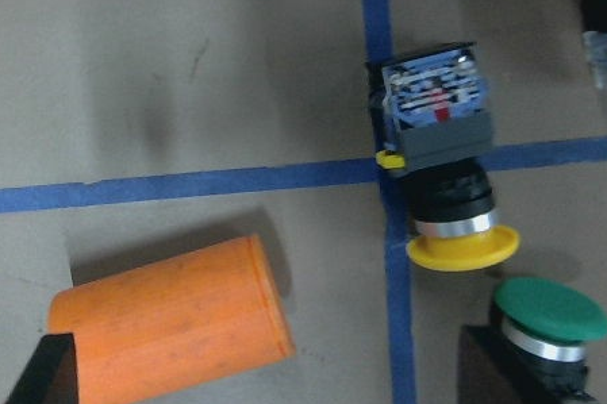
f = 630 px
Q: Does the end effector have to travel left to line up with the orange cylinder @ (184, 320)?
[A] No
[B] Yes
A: [B] Yes
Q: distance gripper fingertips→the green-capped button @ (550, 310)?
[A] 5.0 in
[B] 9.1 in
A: [A] 5.0 in
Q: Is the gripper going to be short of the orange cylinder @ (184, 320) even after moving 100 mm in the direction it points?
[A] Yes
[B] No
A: [B] No
